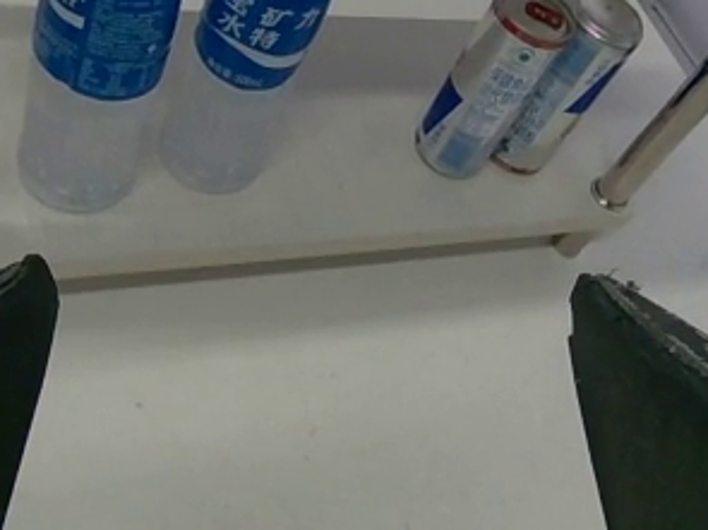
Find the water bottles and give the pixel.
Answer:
[99, 41]

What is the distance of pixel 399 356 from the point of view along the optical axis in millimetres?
624

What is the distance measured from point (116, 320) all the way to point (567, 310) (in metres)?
0.33

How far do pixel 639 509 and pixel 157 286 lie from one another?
497 mm

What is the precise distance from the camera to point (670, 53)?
3.091ft

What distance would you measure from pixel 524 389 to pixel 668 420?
1.797ft

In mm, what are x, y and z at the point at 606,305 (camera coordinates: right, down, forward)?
(35, 5, 132)

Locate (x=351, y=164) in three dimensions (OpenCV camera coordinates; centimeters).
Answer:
(-0.1, -6.7, 61.4)

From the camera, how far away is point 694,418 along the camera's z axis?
0.323 ft

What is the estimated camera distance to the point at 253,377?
578 millimetres

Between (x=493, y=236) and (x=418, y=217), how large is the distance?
60 mm

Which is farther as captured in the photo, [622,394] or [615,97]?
[615,97]

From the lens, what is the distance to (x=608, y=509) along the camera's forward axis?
0.13m

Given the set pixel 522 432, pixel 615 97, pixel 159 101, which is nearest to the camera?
pixel 159 101

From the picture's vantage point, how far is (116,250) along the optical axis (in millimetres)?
517

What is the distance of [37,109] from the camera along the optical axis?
47.0cm

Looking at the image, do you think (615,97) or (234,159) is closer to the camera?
(234,159)

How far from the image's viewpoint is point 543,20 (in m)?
0.55
